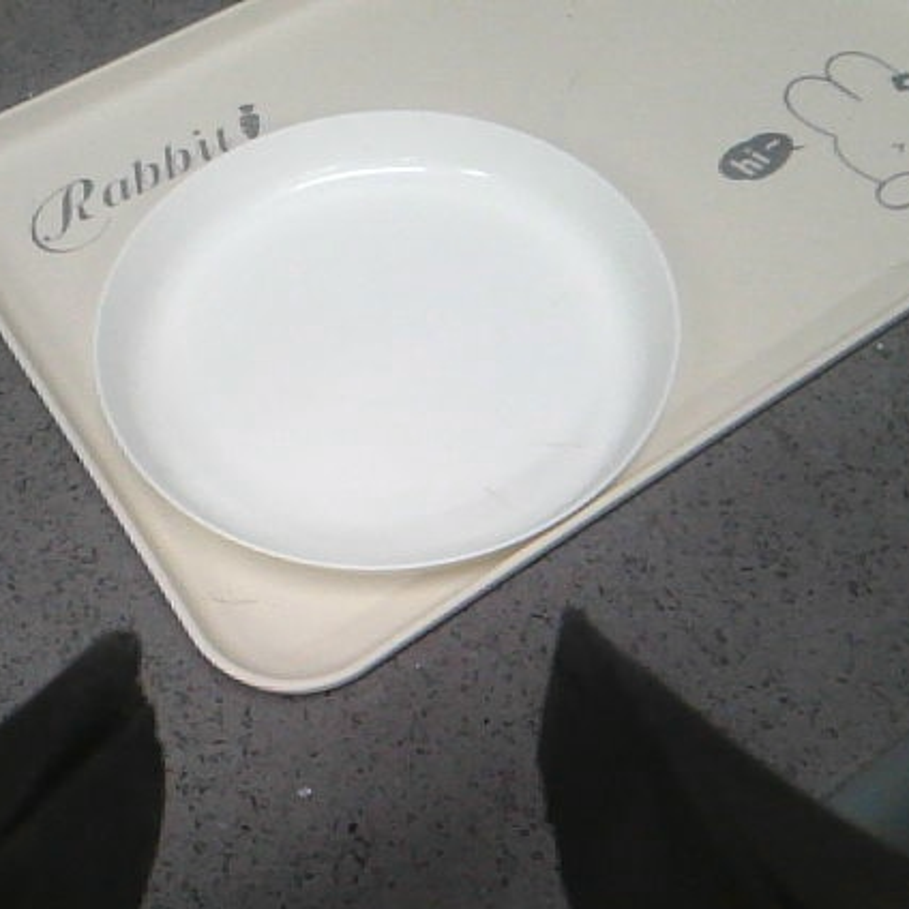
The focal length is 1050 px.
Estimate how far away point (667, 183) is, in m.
0.382
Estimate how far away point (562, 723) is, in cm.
11.7
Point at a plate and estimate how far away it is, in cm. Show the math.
Position in the image: (384, 335)
Edge pixels: (95, 341), (676, 341)
Apparent span = 676 - 95 = 581 px
Actual span ≈ 18.3 cm
Depth = focal length * actual span / apparent span = 1050 * 18.3 / 581 = 33.1 cm
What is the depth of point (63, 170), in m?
0.407
